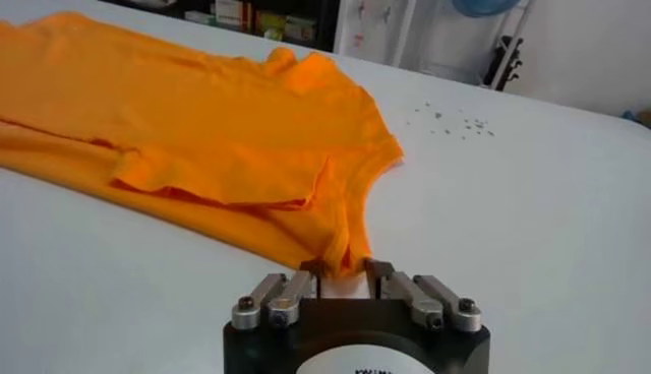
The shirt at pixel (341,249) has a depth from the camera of 0.260 meters.
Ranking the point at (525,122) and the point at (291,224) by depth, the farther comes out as the point at (525,122).
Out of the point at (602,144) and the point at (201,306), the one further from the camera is the point at (602,144).
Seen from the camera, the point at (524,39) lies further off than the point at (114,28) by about 1.144 meters.
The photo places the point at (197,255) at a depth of 0.227 meters.
